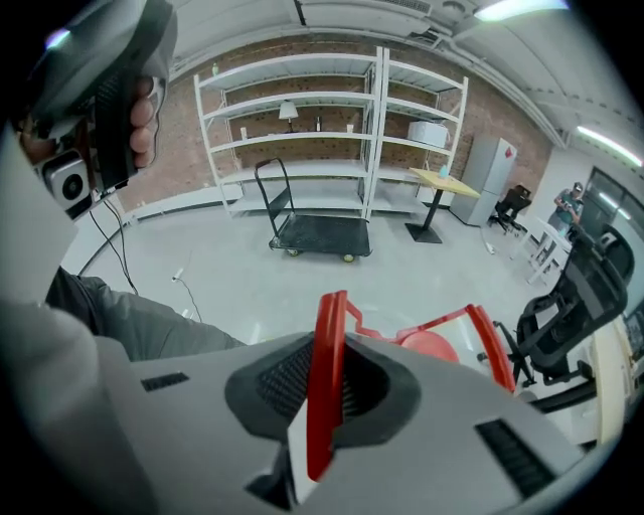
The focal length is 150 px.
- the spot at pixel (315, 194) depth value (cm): 225.3
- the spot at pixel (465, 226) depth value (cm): 210.2
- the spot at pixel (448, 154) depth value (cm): 138.2
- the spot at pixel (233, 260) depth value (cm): 151.3
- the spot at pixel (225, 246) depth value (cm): 167.6
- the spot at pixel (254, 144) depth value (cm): 195.0
